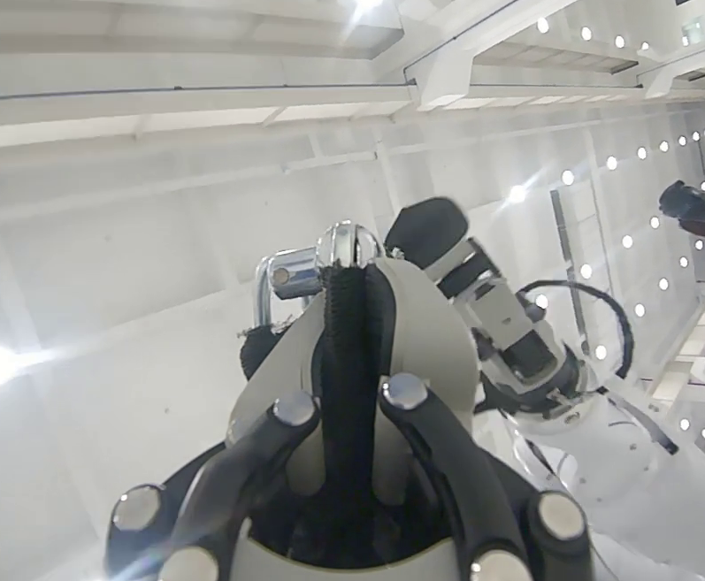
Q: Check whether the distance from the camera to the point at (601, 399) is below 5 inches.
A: no
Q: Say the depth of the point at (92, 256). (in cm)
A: 294.1 centimeters
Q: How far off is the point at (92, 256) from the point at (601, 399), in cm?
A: 335.7 centimeters
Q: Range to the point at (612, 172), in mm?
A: 6576 millimeters
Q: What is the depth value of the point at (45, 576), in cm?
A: 250.5 centimeters
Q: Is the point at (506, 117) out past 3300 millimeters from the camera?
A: yes
